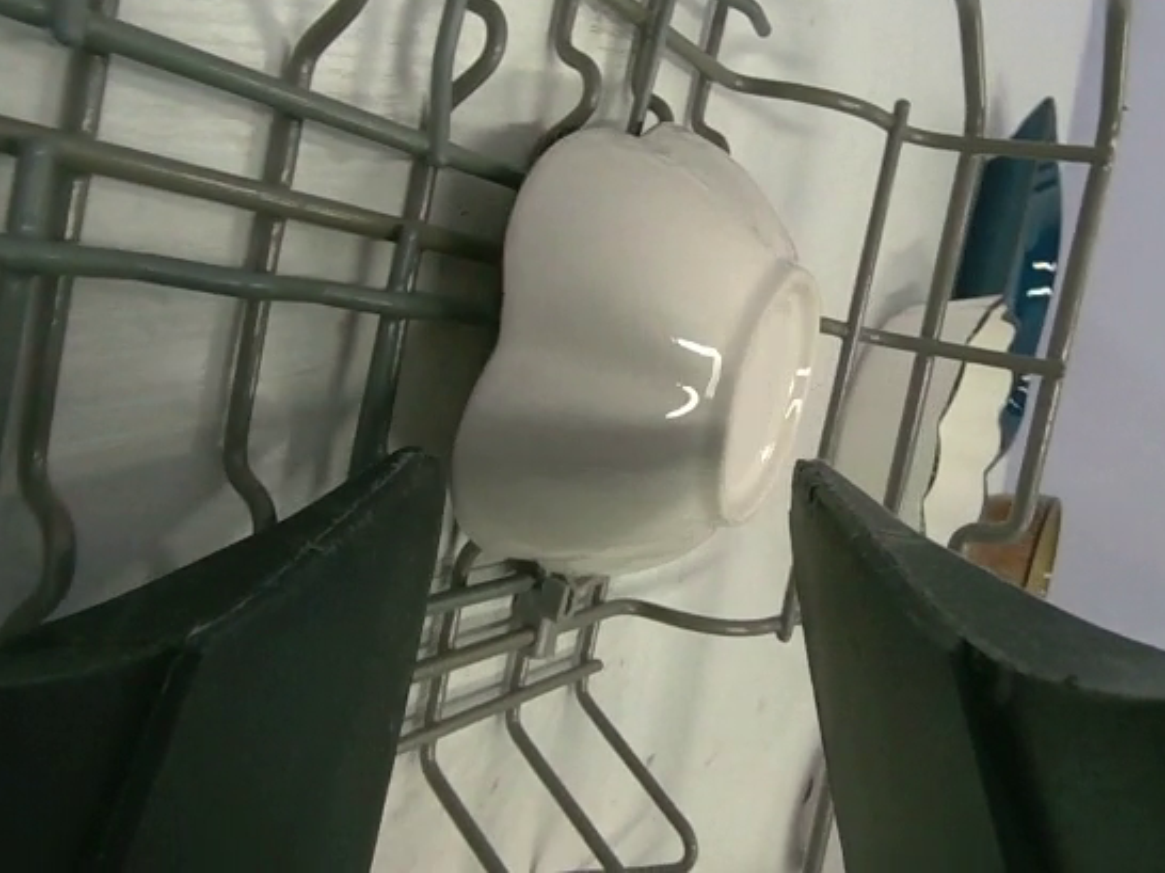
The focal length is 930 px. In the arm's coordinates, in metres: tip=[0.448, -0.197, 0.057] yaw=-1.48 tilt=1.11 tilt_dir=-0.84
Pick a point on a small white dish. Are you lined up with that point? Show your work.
Small white dish: pixel (641, 383)
Spot straight below the gripper: (553, 461)
Error right in the picture ≈ 0.011 m
Error up in the picture ≈ 0.012 m
Picture right, in the arm's axes = (cos(yaw), sin(yaw)) = (cos(-1.48), sin(-1.48)) = (0.091, -0.996)
Picture up, in the arm's axes = (-sin(yaw), cos(yaw)) = (0.996, 0.091)
Move = error right × picture right + error up × picture up = 0.011 × (0.091, -0.996) + 0.012 × (0.996, 0.091) = (0.013, -0.010) m
Goal = tip + move = (0.448, -0.197) + (0.013, -0.010) = (0.461, -0.207) m
Distance to move = √(0.013² + (-0.010)²) = 0.016 m
Lined up (within 0.02 m)? 0.016 < 0.02, so yes
